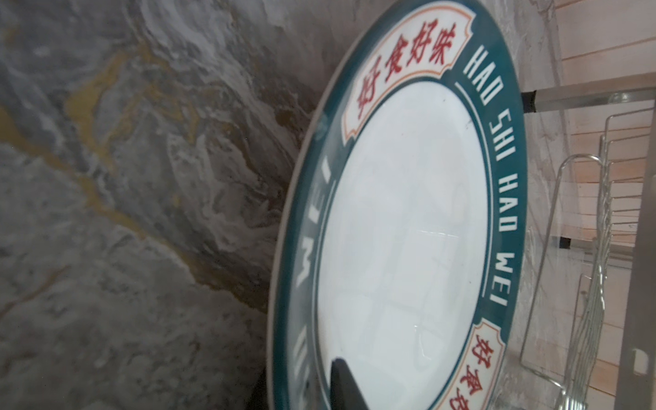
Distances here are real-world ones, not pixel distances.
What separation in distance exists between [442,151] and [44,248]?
0.454 feet

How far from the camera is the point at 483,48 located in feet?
0.444

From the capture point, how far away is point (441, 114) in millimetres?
135

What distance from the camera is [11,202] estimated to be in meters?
0.050

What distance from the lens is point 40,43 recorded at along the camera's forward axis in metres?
0.050

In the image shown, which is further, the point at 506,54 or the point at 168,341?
the point at 506,54

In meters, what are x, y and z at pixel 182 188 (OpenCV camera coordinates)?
(-0.035, -0.004, 0.071)

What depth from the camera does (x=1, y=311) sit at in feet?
0.164

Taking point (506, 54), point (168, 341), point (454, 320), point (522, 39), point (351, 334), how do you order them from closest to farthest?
1. point (168, 341)
2. point (351, 334)
3. point (506, 54)
4. point (454, 320)
5. point (522, 39)

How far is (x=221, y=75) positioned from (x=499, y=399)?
35.1 cm

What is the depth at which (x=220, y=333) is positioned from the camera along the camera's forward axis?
0.082m

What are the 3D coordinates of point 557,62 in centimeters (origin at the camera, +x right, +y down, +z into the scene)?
(24.2, -14.3, 34.4)

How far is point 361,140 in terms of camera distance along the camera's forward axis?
0.333ft

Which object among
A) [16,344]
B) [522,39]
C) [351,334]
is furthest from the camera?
[522,39]

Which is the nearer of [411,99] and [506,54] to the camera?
[411,99]

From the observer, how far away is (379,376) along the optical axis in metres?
0.129

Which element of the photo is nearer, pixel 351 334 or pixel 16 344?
pixel 16 344

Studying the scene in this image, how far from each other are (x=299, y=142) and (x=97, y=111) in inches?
2.08

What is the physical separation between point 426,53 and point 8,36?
0.367 feet

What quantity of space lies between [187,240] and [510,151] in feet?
0.560

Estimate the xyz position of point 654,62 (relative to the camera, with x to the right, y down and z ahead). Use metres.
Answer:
(0.334, -0.138, 0.340)

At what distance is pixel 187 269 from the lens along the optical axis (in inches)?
2.91
